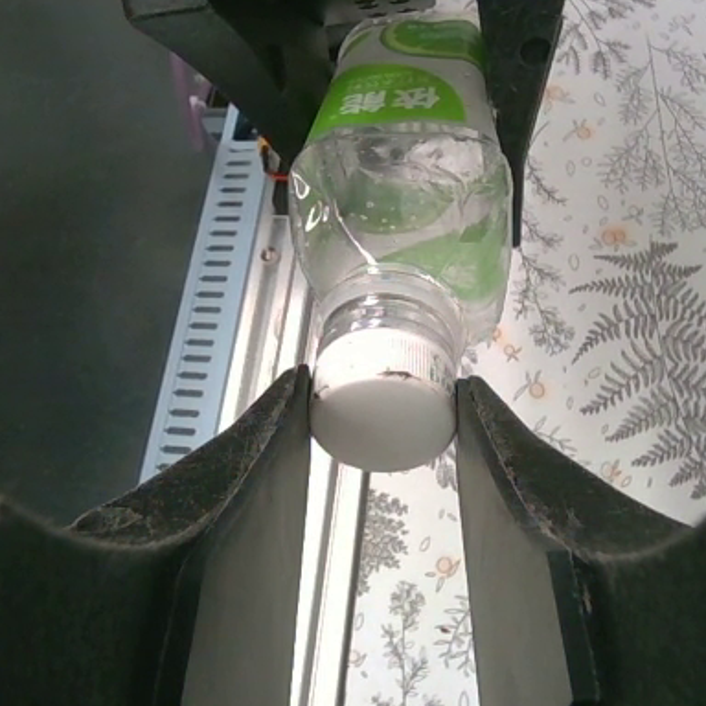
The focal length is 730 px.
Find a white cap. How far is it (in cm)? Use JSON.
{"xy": [383, 381], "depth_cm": 13.2}
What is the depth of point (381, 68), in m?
0.20
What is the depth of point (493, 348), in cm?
41.9
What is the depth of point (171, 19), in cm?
15.9
